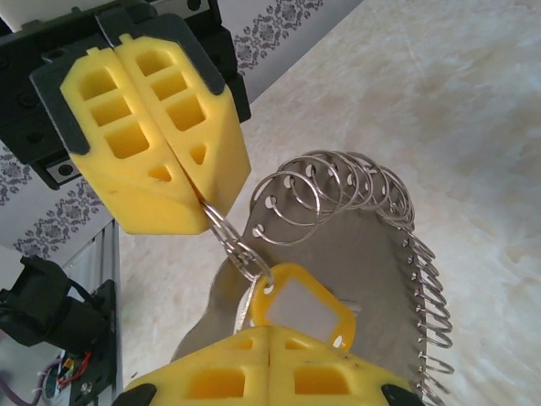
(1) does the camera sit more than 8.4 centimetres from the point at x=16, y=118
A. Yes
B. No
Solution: A
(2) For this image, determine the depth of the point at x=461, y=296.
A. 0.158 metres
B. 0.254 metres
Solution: B
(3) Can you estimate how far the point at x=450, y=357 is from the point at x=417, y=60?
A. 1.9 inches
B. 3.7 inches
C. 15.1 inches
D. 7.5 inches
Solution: C
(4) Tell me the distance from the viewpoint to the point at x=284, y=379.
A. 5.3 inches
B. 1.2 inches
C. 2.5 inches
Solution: C
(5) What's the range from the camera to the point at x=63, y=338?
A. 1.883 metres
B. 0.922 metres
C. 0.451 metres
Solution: C
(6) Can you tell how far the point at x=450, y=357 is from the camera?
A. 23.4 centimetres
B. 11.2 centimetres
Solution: A
